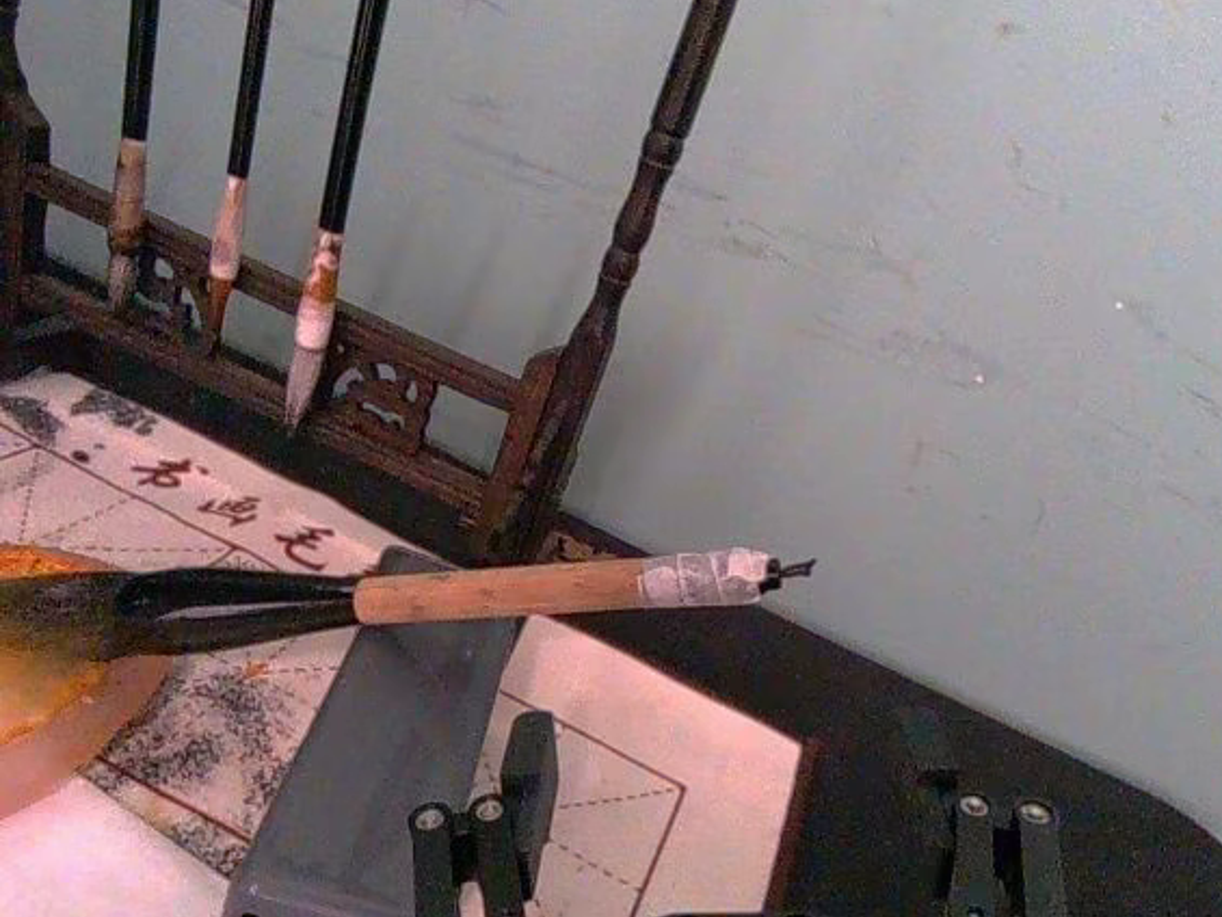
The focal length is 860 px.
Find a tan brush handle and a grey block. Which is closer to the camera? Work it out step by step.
Tan brush handle: at (723, 576), depth ≈ 21.6 cm
Grey block: at (319, 900), depth ≈ 17.1 cm
Comparison: 17.1 < 21.6
Closer to the camera: grey block
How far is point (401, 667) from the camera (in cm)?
23.7
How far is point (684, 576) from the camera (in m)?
0.218
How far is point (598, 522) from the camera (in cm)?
46.3
